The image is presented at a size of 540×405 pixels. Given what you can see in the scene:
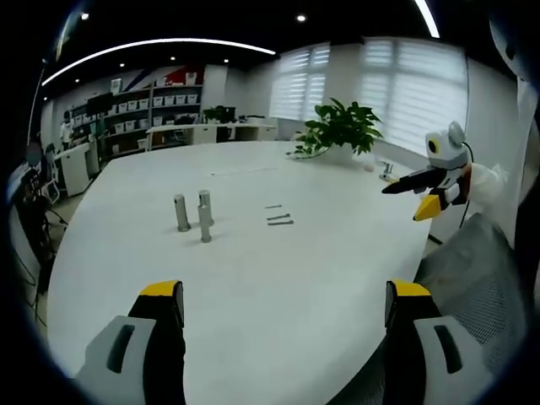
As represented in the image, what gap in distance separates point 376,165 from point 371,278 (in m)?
1.095

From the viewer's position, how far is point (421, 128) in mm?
1588

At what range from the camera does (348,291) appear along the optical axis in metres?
0.219

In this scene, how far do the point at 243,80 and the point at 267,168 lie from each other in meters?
5.515

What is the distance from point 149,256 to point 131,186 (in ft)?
1.147

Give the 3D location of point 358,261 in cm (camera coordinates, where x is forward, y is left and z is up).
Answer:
(27.7, -13.2, -9.5)

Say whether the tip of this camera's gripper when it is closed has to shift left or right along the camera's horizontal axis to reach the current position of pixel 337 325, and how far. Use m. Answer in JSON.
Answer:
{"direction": "right", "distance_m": 0.064}

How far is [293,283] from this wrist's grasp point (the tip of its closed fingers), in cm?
12.2

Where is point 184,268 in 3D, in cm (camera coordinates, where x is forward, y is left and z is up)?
(21.6, 13.7, -8.9)

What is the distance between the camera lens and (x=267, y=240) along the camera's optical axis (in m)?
0.303

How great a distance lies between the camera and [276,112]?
3.731m

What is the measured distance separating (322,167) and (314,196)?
13.97 inches

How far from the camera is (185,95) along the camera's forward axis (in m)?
3.735

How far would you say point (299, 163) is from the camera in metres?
0.800

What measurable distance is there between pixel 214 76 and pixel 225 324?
18.978 feet

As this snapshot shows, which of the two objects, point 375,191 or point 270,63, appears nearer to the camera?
point 375,191

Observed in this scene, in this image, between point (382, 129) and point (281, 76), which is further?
point (281, 76)

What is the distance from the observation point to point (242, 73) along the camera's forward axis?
4395 mm

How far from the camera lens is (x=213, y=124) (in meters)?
2.734

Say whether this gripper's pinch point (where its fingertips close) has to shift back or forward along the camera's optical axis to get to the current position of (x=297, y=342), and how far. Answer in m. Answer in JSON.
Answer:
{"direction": "forward", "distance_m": 0.036}

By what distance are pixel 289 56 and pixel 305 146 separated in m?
3.802

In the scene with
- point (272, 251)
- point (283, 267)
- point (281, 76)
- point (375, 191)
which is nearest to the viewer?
point (283, 267)

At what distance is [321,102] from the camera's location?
2745mm

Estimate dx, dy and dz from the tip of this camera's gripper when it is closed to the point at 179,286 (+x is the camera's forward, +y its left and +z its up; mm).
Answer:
(-24, 68, 7)

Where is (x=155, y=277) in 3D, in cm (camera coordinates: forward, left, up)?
(18.8, 17.4, -9.9)

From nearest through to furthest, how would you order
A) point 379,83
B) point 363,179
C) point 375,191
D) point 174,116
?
point 375,191, point 363,179, point 379,83, point 174,116
